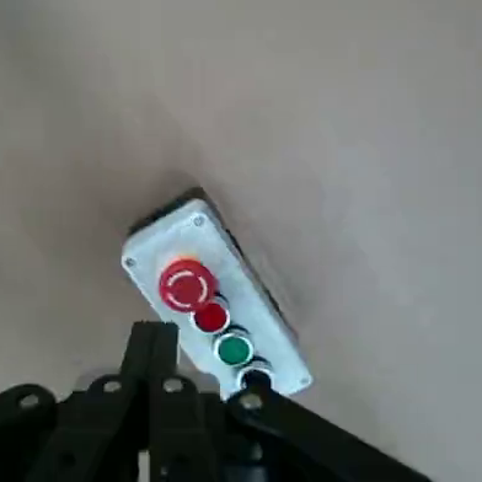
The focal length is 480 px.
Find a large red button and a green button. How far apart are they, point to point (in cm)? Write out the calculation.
Large red button: at (187, 284), depth ≈ 32.8 cm
Green button: at (234, 349), depth ≈ 35.3 cm
Gap across the image ≈ 6.4 cm
Depth gap = 35.3 − 32.8 = 2.5 cm
Straight-line distance = √(gap across the image² + depth gap²) = √(6.4² + 2.5²) = 6.9 cm
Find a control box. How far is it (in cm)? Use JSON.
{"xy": [182, 257], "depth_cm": 33.6}
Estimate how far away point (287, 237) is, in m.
0.404
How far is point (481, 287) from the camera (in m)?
0.417
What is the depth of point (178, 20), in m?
0.353
